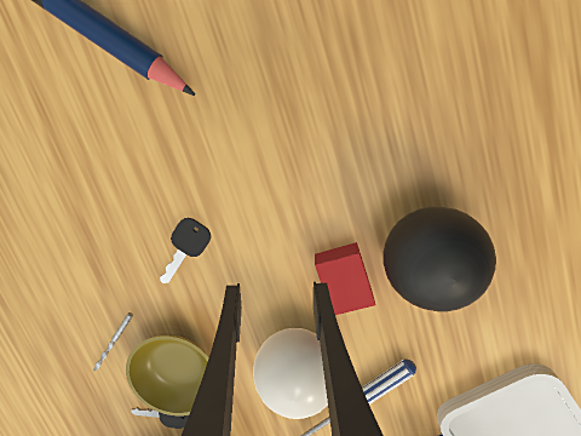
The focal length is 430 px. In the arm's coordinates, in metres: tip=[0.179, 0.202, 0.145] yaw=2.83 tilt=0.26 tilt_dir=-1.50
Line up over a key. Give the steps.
Key: pixel (187, 244)
Going straight down, the gripper lands at: (299, 172)
Gap right in the picture ≈ -0.086 m
Gap up in the picture ≈ -0.053 m
Picture right, in the arm's axes = (cos(yaw), sin(yaw)) = (cos(2.83), sin(2.83)) = (-0.952, 0.307)
Picture up, in the arm's axes = (-sin(yaw), cos(yaw)) = (-0.307, -0.952)
Move = gap right × picture right + gap up × picture up = -0.086 × (-0.952, 0.307) + (-0.053) × (-0.307, -0.952) = (0.098, 0.024) m
New position = tip + move = (0.179, 0.202) + (0.098, 0.024) = (0.277, 0.226) m
Length of the move = √(0.098² + 0.024²) = 0.101 m
Lined up before moving (within 0.02 m)? 0.101 ≥ 0.02, so no
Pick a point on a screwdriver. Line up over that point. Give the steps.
Screwdriver: pixel (379, 386)
Going straight down, the gripper lands at: (299, 172)
Gap right in the picture ≈ 0.060 m
Gap up in the picture ≈ -0.168 m
Picture right, in the arm's axes = (cos(yaw), sin(yaw)) = (cos(2.83), sin(2.83)) = (-0.952, 0.307)
Picture up, in the arm's axes = (-sin(yaw), cos(yaw)) = (-0.307, -0.952)
Move = gap right × picture right + gap up × picture up = 0.060 × (-0.952, 0.307) + (-0.168) × (-0.307, -0.952) = (-0.006, 0.178) m
New position = tip + move = (0.179, 0.202) + (-0.006, 0.178) = (0.173, 0.380) m
Length of the move = √((-0.006)² + 0.178²) = 0.178 m
Lined up before moving (within 0.02 m)? 0.178 ≥ 0.02, so no
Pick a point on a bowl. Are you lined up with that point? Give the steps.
Bowl: pixel (166, 373)
Going straight down, the gripper lands at: (299, 172)
Gap right in the picture ≈ -0.115 m
Gap up in the picture ≈ -0.172 m
Picture right, in the arm's axes = (cos(yaw), sin(yaw)) = (cos(2.83), sin(2.83)) = (-0.952, 0.307)
Picture up, in the arm's axes = (-sin(yaw), cos(yaw)) = (-0.307, -0.952)
Move = gap right × picture right + gap up × picture up = -0.115 × (-0.952, 0.307) + (-0.172) × (-0.307, -0.952) = (0.162, 0.128) m
New position = tip + move = (0.179, 0.202) + (0.162, 0.128) = (0.341, 0.330) m
Length of the move = √(0.162² + 0.128²) = 0.206 m
Lined up (within 0.02 m)? 0.206 ≥ 0.02, so no
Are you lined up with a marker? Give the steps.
Marker: pixel (114, 40)
Going straight down, the gripper lands at: (299, 172)
Gap right in the picture ≈ -0.115 m
Gap up in the picture ≈ 0.091 m
Picture right, in the arm's axes = (cos(yaw), sin(yaw)) = (cos(2.83), sin(2.83)) = (-0.952, 0.307)
Picture up, in the arm's axes = (-sin(yaw), cos(yaw)) = (-0.307, -0.952)
Move = gap right × picture right + gap up × picture up = -0.115 × (-0.952, 0.307) + 0.091 × (-0.307, -0.952) = (0.082, -0.122) m
New position = tip + move = (0.179, 0.202) + (0.082, -0.122) = (0.261, 0.080) m
Length of the move = √(0.082² + (-0.122)²) = 0.147 m
Lined up (within 0.02 m)? 0.147 ≥ 0.02, so no
